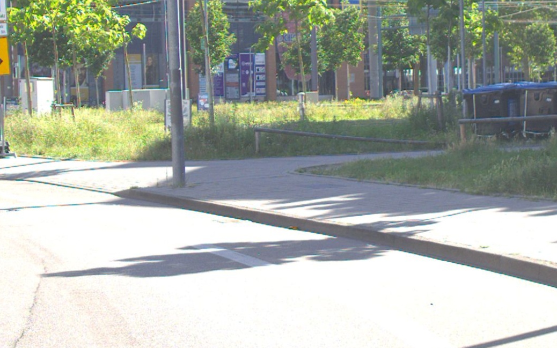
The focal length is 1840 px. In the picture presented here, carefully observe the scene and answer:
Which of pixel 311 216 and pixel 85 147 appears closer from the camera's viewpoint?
pixel 311 216

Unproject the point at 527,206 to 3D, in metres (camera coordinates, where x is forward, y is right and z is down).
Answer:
(20.54, 2.78, 0.36)

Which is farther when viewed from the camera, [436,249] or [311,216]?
[311,216]

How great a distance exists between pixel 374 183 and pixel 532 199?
4884mm

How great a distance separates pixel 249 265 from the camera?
16.5 metres

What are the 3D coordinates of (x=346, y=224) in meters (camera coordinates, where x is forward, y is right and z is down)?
(20.32, 0.75, 0.56)

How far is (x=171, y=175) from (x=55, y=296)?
17.8m

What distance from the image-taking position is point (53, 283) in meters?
15.0

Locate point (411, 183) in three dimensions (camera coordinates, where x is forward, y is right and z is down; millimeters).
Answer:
(25811, 1861, 125)

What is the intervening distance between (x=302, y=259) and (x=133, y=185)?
44.7ft

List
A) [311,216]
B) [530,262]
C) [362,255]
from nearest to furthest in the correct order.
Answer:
[530,262]
[362,255]
[311,216]

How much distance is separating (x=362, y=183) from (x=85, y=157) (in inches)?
576

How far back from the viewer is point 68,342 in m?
11.3

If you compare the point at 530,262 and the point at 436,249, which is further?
the point at 436,249

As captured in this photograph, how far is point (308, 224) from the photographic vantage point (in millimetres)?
20959

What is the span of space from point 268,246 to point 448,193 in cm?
563

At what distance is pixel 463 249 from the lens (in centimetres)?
1677

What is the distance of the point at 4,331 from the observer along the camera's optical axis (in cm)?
1185

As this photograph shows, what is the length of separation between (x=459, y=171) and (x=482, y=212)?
5859mm

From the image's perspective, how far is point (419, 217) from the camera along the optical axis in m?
20.2

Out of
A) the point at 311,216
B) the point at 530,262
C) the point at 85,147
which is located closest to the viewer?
the point at 530,262

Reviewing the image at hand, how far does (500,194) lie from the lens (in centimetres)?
2282

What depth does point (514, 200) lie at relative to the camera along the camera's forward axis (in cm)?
2169
